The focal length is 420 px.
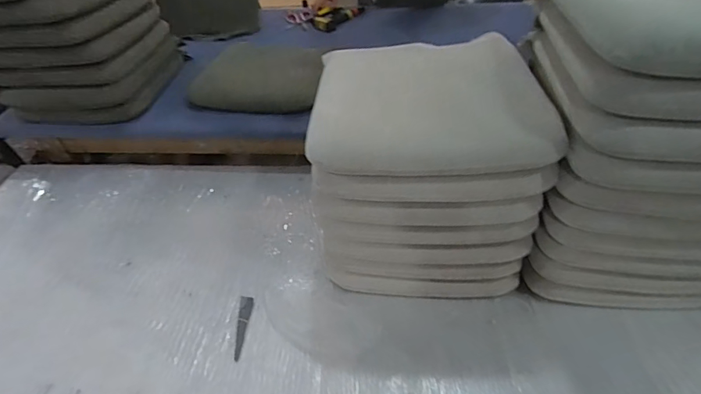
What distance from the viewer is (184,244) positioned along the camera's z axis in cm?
115.4

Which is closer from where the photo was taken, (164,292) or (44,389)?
(44,389)

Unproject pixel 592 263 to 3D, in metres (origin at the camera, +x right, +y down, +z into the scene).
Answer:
(0.511, 0.140, 0.894)

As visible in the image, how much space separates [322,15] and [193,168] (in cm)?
93.1

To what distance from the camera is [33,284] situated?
42.07 inches

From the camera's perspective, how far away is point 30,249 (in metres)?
1.160

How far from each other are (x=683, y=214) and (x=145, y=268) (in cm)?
117.7

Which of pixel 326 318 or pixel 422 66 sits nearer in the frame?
pixel 422 66

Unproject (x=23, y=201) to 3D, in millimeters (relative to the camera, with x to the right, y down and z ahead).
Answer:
(-1012, 13, 1311)

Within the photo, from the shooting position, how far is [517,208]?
80.2 centimetres

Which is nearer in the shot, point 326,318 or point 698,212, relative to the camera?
point 698,212

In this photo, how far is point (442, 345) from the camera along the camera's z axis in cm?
89.0

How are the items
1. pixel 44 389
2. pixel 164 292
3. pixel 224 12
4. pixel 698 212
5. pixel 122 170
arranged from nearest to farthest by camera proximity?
pixel 698 212, pixel 44 389, pixel 164 292, pixel 122 170, pixel 224 12

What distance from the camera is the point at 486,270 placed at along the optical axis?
3.135 ft

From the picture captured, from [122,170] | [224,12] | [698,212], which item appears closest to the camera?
[698,212]

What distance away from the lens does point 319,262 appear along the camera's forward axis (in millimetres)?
1081

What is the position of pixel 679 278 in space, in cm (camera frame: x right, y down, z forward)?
(70.0, 17.3, 90.2)

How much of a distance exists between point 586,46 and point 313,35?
1.250 metres

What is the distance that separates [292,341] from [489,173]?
0.552m

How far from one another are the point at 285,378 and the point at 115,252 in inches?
23.75

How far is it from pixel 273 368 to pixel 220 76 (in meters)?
0.966

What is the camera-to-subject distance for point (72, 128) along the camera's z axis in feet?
4.706

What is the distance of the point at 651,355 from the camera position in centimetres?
88.1
